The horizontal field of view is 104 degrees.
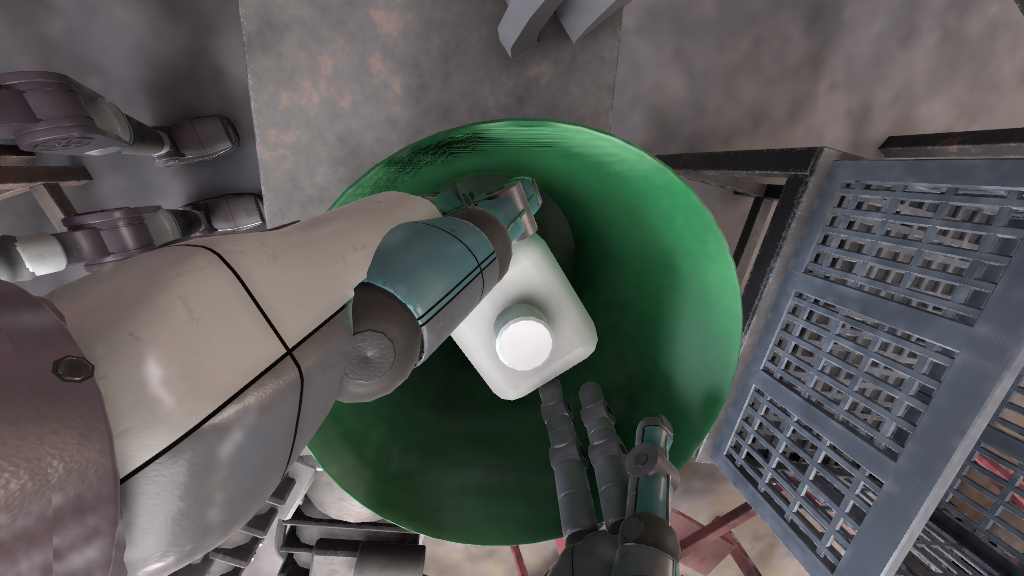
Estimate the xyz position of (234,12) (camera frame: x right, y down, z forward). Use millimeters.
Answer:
(-691, -686, 1003)

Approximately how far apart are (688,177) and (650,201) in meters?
0.967

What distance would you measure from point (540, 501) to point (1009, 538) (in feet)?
10.282

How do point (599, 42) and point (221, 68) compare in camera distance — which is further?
point (221, 68)

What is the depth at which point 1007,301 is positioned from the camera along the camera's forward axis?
0.379m

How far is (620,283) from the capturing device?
1.325 feet

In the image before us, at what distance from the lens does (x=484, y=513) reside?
30.1cm

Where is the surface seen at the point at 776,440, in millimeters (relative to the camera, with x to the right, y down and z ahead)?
(472, 272, 719)

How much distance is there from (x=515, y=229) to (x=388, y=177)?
104mm

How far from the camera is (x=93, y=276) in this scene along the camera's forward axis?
0.219 ft

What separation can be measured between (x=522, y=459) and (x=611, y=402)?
3.68 inches

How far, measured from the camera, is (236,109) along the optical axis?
106.5cm

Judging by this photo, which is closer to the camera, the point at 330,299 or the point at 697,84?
the point at 330,299

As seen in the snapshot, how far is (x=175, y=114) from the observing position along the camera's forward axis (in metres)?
1.052

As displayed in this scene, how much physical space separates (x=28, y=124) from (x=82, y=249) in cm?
18.2

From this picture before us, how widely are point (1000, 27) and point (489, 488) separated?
2021 mm

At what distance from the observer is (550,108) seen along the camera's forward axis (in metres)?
0.465

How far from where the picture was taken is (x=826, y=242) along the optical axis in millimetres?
615

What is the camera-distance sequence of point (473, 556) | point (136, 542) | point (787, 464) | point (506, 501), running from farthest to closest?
1. point (473, 556)
2. point (787, 464)
3. point (506, 501)
4. point (136, 542)

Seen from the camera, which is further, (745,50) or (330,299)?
(745,50)

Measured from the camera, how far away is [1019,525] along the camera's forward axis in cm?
196.3

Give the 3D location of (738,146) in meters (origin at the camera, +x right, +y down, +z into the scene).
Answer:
(0.704, -0.440, 1.253)

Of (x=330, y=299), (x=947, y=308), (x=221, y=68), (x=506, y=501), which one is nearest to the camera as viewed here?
(x=330, y=299)
